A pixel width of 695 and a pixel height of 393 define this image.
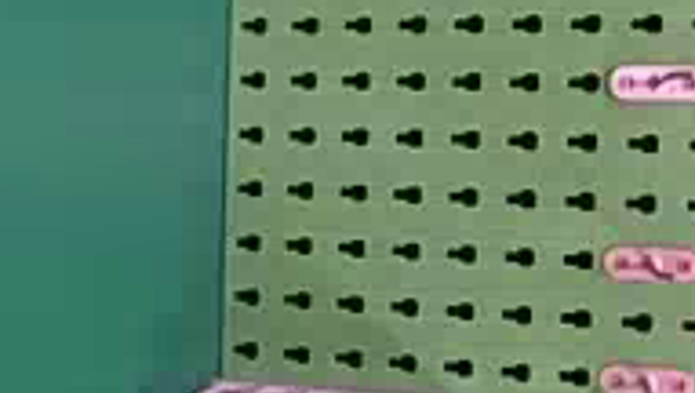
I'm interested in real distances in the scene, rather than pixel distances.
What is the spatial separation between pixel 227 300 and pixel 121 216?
0.181 m

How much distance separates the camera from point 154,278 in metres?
0.635

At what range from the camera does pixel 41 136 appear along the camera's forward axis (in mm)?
512

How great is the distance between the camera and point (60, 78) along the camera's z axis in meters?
0.526

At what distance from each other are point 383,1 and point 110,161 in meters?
0.274

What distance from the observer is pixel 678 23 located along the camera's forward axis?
61.9 cm

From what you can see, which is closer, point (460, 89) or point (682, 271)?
point (682, 271)

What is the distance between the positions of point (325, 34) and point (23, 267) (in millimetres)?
332

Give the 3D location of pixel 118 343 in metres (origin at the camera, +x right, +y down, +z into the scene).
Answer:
(-0.165, 0.107, 0.596)

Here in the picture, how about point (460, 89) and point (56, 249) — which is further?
point (460, 89)

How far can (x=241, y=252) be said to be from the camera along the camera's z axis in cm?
73.9

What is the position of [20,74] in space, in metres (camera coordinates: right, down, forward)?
(-0.196, -0.074, 0.492)

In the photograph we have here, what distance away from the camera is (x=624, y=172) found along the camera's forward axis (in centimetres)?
63.6

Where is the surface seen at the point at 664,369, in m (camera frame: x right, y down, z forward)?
(0.263, 0.144, 0.632)

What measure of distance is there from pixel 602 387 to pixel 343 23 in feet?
1.272

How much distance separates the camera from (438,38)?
2.228ft

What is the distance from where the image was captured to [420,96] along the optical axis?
0.685 meters

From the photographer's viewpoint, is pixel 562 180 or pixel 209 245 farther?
pixel 209 245

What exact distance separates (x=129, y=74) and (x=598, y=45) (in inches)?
14.74

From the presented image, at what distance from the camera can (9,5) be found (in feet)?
1.581

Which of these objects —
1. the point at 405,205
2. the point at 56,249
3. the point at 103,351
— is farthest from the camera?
the point at 405,205

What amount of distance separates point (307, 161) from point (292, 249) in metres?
0.082

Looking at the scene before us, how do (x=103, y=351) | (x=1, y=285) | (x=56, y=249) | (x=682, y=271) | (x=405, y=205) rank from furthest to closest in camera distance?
(x=405, y=205) → (x=682, y=271) → (x=103, y=351) → (x=56, y=249) → (x=1, y=285)
